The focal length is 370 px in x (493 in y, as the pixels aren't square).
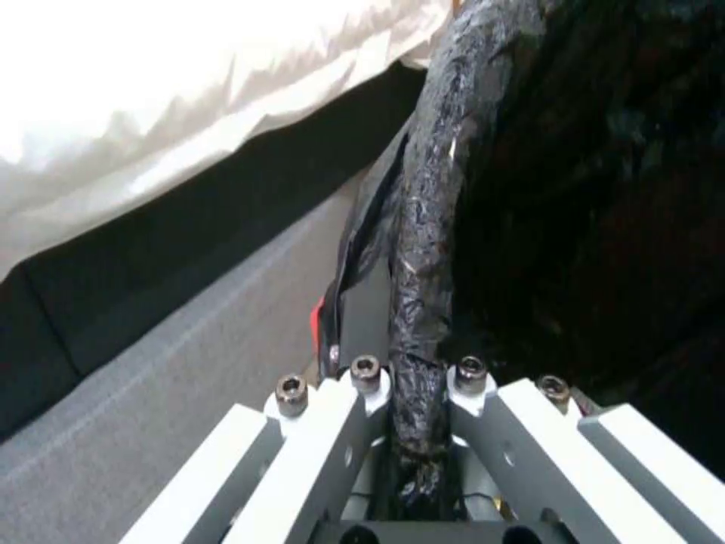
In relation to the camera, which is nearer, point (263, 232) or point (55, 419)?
point (55, 419)

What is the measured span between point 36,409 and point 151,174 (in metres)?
0.181

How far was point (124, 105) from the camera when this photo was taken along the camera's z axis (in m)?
0.272

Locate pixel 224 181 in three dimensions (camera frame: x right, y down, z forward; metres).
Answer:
(-0.158, -0.079, 0.417)

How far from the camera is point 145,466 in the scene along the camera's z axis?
1.235 feet

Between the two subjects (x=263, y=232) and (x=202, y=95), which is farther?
(x=263, y=232)

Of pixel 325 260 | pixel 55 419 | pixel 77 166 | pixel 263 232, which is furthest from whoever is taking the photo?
pixel 325 260

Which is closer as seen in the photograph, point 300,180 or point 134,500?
point 134,500

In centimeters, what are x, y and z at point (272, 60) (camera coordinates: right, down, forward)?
(-9.5, -16.5, 37.8)

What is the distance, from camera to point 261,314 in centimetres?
48.7

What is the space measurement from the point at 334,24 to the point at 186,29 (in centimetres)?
19.1

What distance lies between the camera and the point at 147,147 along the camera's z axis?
0.295 metres

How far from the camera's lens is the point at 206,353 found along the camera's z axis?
0.422 meters

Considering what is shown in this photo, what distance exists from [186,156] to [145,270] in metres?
0.102

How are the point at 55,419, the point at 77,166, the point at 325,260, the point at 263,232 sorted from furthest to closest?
1. the point at 325,260
2. the point at 263,232
3. the point at 55,419
4. the point at 77,166

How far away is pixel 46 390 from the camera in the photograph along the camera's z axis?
1.044 ft

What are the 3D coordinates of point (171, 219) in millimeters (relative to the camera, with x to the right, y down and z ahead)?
(-197, -42, 376)

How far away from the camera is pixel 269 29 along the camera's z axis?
1.212 feet

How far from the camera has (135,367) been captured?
14.34 inches

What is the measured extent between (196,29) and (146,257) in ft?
0.555

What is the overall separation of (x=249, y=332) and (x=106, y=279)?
0.170m

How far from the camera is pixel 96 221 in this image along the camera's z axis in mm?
297

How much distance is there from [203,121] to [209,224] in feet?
0.359
